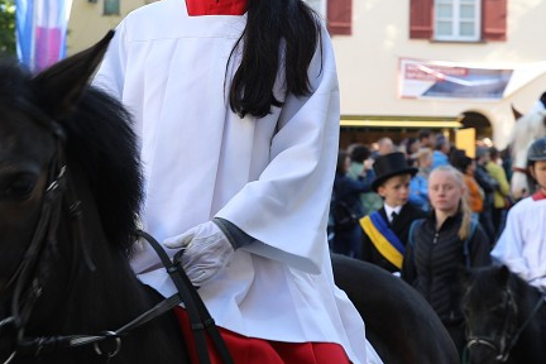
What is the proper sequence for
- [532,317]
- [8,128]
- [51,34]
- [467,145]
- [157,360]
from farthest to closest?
[467,145]
[51,34]
[532,317]
[157,360]
[8,128]

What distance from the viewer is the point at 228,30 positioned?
3317 mm

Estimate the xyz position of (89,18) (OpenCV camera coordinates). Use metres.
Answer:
(-7.22, -6.43, 47.03)

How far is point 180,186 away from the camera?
10.7ft

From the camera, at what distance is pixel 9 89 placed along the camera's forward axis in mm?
2504

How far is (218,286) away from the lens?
3.18m

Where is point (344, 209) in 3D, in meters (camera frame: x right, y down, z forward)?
(0.62, 0.24, 10.72)

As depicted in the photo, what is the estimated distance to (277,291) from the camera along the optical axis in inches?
129

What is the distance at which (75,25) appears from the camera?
45213mm

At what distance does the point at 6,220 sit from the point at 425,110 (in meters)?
27.8

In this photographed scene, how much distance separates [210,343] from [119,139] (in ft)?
2.09

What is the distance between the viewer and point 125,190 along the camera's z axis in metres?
2.79

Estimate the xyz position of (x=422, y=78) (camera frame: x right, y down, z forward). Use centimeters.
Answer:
(362, -250, 2961)

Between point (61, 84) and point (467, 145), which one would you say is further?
point (467, 145)

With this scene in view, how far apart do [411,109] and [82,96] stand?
27.4m

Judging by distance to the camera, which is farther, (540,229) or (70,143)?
(540,229)

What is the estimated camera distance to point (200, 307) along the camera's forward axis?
308cm

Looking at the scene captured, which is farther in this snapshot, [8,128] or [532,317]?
[532,317]

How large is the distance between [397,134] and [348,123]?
1.22m

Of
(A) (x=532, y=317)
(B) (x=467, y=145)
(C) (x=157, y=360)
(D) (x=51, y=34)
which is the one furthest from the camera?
(B) (x=467, y=145)

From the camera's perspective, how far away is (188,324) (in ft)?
10.1

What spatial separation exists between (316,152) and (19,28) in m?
13.7

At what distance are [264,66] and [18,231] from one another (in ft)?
3.37
